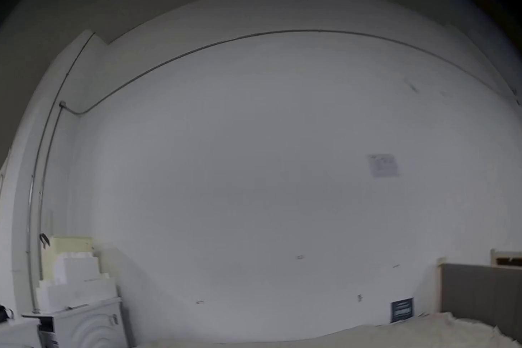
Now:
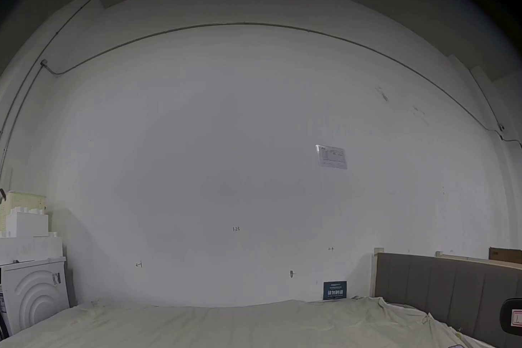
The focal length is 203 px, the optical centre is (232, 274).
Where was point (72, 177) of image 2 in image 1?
[117, 216]
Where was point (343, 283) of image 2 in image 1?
[410, 301]
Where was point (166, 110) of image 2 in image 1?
[204, 137]
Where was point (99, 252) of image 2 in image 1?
[156, 291]
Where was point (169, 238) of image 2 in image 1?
[230, 273]
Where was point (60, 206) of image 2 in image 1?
[108, 246]
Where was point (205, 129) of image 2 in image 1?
[250, 153]
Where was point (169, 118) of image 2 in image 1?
[208, 146]
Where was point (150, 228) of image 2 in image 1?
[208, 263]
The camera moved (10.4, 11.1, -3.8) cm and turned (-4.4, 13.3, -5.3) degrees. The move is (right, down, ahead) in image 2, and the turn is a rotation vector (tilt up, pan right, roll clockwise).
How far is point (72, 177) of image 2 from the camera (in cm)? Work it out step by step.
Match in image 1: (117, 216)
Lens distortion: too large to triangulate
Depth ~ 117.3 cm
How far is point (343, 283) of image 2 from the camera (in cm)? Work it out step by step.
Match in image 1: (410, 301)
Lens distortion: too large to triangulate
Depth ~ 122.3 cm
